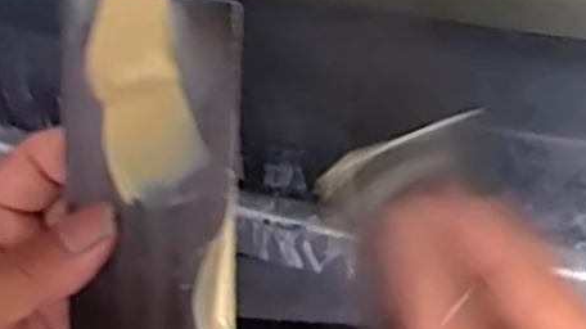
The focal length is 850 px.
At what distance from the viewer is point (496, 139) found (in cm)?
34.9

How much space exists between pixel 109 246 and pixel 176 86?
5.7 cm

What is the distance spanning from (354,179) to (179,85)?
0.267ft

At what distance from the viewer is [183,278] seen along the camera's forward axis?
266 millimetres

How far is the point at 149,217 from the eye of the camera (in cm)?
27.2

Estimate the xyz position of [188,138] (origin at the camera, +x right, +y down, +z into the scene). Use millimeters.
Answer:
(-32, -8, 261)

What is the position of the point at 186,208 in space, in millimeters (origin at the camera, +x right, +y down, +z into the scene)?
(-32, 13, 262)

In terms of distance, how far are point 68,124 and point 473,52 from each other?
0.169m

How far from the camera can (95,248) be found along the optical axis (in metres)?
0.276

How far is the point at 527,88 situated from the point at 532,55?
17 mm

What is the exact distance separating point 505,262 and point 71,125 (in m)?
0.155

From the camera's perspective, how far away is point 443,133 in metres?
0.241

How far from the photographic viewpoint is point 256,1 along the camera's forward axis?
14.31 inches

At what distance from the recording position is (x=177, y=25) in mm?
259

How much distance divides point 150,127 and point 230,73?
0.111ft

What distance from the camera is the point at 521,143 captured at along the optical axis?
34.7 centimetres

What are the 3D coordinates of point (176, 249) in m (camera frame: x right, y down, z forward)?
(-0.036, 0.026, 0.266)

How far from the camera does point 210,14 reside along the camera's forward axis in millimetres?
253
